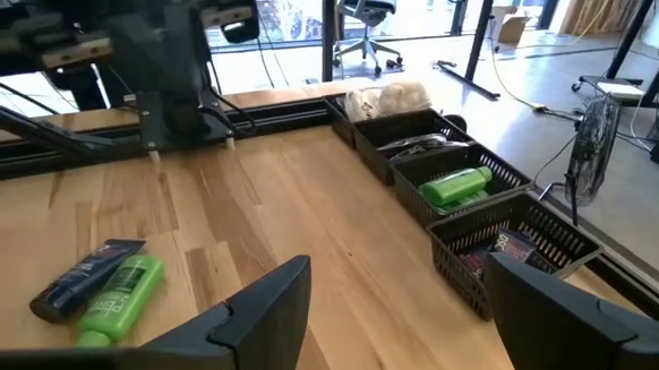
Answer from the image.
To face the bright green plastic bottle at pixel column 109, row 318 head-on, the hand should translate 9.0 inches left and 5.6 inches down.
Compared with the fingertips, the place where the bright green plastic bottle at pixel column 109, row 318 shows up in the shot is lower.
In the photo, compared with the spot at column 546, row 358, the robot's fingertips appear higher.
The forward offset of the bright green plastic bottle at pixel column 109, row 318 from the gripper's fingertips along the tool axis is 6.1 inches.
